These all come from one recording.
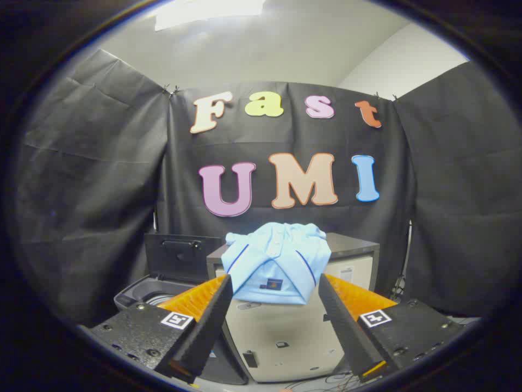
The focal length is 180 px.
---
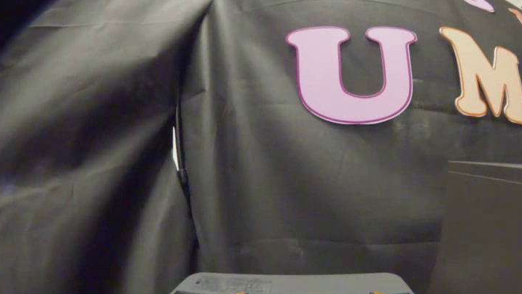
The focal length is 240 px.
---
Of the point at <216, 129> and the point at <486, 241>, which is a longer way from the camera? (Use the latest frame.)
The point at <216, 129> is farther.
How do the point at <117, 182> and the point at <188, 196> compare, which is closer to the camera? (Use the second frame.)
The point at <117, 182> is in front.
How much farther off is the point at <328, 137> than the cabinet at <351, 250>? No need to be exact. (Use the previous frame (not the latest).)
Estimated 54 centimetres.
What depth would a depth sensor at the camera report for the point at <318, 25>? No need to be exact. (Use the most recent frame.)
Somewhere near 52 centimetres.
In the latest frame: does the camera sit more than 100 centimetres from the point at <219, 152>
no
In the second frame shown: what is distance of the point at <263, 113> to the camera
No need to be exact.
Close to 55 centimetres.
